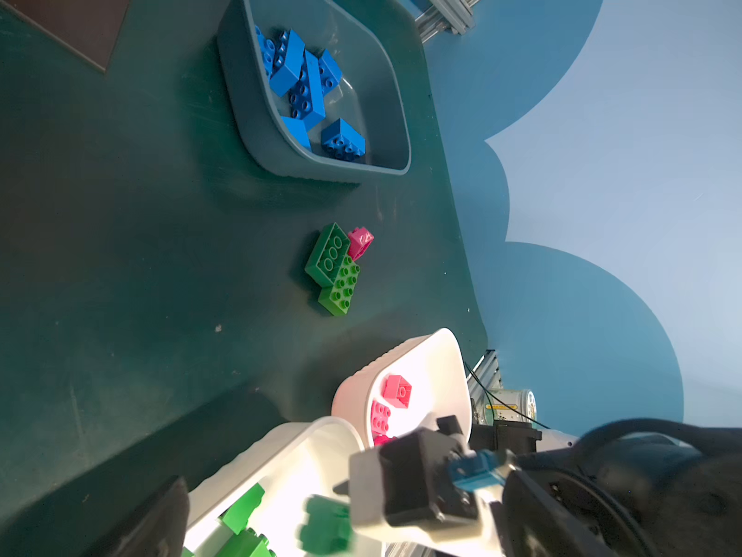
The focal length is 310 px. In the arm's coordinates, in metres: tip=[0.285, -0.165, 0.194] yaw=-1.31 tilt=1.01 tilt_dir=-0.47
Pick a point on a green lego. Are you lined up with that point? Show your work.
Green lego: pixel (331, 248)
Going straight down, the gripper lands at: (148, 418)
Gap right in the picture: about 0.154 m
Gap up in the picture: about 0.151 m
Picture right, in the arm's axes = (cos(yaw), sin(yaw)) = (cos(-1.31), sin(-1.31)) = (0.258, -0.966)
Picture up, in the arm's axes = (-sin(yaw), cos(yaw)) = (0.966, 0.258)
Move = gap right * picture right + gap up * picture up = 0.154 * (0.258, -0.966) + 0.151 * (0.966, 0.258) = (0.186, -0.110) m
Goal = tip + move = (0.285, -0.165) + (0.186, -0.110) = (0.471, -0.275) m
Distance to move = sqrt(0.186^2 + (-0.110)^2) = 0.216 m
Lined up (within 0.02 m)? 0.216 >= 0.02, so no
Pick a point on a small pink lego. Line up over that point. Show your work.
Small pink lego: pixel (396, 391)
Going straight down, the gripper lands at: (148, 418)
Gap right in the picture: about 0.278 m
Gap up in the picture: about 0.003 m
Picture right, in the arm's axes = (cos(yaw), sin(yaw)) = (cos(-1.31), sin(-1.31)) = (0.258, -0.966)
Picture up, in the arm's axes = (-sin(yaw), cos(yaw)) = (0.966, 0.258)
Move = gap right * picture right + gap up * picture up = 0.278 * (0.258, -0.966) + 0.003 * (0.966, 0.258) = (0.075, -0.268) m
Goal = tip + move = (0.285, -0.165) + (0.075, -0.268) = (0.360, -0.433) m
Distance to move = sqrt(0.075^2 + (-0.268)^2) = 0.278 m
Lined up before moving (within 0.02 m)? 0.278 >= 0.02, so no
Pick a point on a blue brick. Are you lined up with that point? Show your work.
Blue brick: pixel (291, 49)
Going straight down, the gripper lands at: (148, 418)
Gap right in the picture: about 0.078 m
Gap up in the picture: about 0.325 m
Picture right, in the arm's axes = (cos(yaw), sin(yaw)) = (cos(-1.31), sin(-1.31)) = (0.258, -0.966)
Picture up, in the arm's axes = (-sin(yaw), cos(yaw)) = (0.966, 0.258)
Move = gap right * picture right + gap up * picture up = 0.078 * (0.258, -0.966) + 0.325 * (0.966, 0.258) = (0.334, 0.009) m
Goal = tip + move = (0.285, -0.165) + (0.334, 0.009) = (0.619, -0.156) m
Distance to move = sqrt(0.334^2 + 0.009^2) = 0.334 m
Lined up (within 0.02 m)? 0.334 >= 0.02, so no
